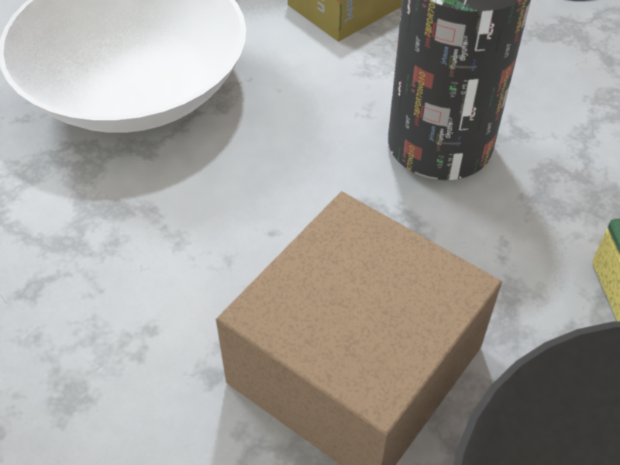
Q: How much distance separates the camera from the box at (356, 332)? Report lengths in cm.
A: 35.6
Q: How distant is the spot at pixel (417, 146) from the box at (356, 332)? Report lengths in cm.
A: 15.2
Q: How far is the bowl at (121, 58) from where the picture was taken? Report lengths in cm.
A: 55.4
Q: Check whether the distance from the camera to the spot at pixel (475, 21) exceeds 20cm. Answer yes or no.
A: yes
